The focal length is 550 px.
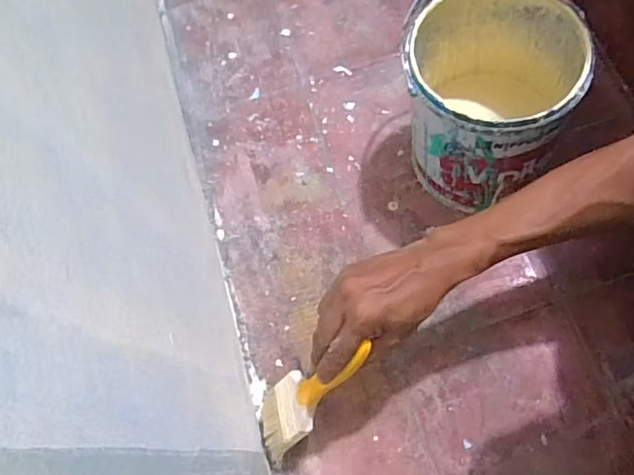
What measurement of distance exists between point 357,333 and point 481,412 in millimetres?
234

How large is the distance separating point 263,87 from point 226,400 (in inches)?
17.43

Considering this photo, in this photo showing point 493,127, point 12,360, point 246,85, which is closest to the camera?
point 12,360

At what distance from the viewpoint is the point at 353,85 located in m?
0.770

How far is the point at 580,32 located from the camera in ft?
1.721

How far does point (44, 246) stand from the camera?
33.5cm

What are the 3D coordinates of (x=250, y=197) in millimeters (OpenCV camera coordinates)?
(-82, -50, 728)

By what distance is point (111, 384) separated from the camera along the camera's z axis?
0.352 meters

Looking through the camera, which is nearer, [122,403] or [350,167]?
[122,403]

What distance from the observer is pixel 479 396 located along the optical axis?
581 millimetres

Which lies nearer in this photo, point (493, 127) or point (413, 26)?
point (493, 127)

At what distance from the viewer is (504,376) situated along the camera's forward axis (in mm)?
583

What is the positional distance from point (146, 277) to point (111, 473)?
0.174 metres

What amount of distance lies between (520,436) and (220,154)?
50.9 centimetres

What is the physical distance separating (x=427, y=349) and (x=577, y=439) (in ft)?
0.594

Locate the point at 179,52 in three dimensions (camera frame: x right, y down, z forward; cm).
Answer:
(-19.5, -26.8, 84.5)

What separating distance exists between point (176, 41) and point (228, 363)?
1.655ft

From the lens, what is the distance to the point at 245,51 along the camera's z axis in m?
0.819

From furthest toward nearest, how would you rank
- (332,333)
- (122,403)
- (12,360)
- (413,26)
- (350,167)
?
(350,167) > (413,26) > (332,333) > (122,403) > (12,360)

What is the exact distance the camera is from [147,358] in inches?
16.23

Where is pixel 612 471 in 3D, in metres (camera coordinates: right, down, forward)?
(0.300, 0.238, 0.524)

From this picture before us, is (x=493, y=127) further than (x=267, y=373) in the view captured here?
No

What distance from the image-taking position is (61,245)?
0.352 metres
